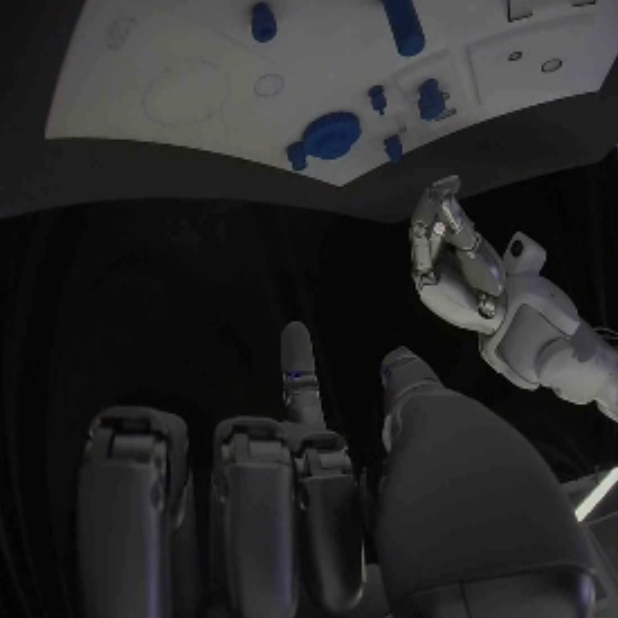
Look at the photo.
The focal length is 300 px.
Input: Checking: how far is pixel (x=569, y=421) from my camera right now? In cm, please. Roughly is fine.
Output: The estimated depth of pixel (x=569, y=421) from the camera is 88 cm.
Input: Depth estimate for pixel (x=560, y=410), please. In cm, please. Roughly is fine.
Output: From the lens, pixel (x=560, y=410) is about 89 cm away.
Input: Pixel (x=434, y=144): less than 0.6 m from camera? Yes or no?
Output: Yes.
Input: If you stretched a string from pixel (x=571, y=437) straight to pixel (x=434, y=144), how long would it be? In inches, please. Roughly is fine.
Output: The straight-line distance between pixel (x=571, y=437) and pixel (x=434, y=144) is 46 in.
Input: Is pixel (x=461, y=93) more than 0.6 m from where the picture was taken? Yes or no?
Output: No.
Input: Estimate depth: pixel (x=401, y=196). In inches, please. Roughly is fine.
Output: The depth of pixel (x=401, y=196) is 25 in.
